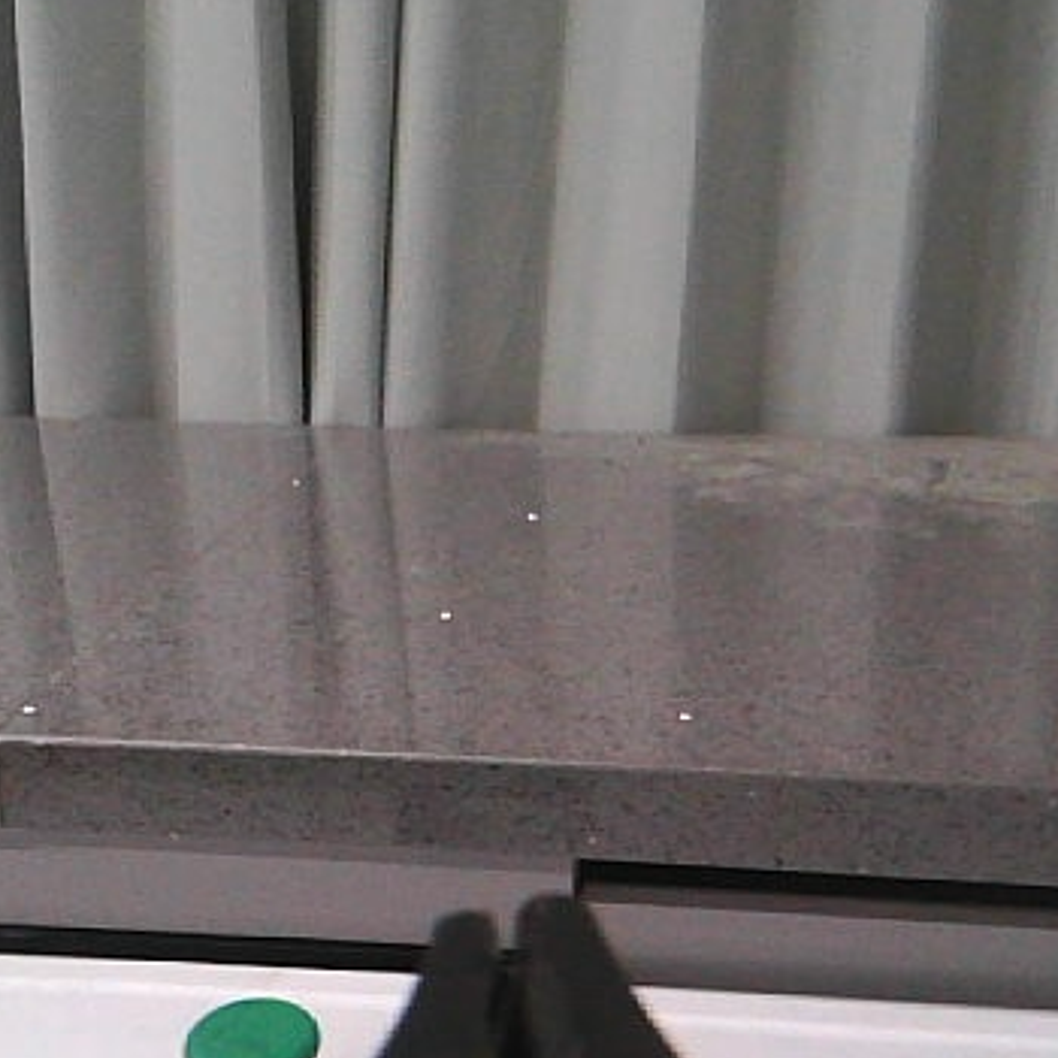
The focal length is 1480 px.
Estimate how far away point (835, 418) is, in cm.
102.7
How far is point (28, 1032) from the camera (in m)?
0.557
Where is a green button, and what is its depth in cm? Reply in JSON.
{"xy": [249, 1047], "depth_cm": 41.9}
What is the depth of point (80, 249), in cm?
103.2
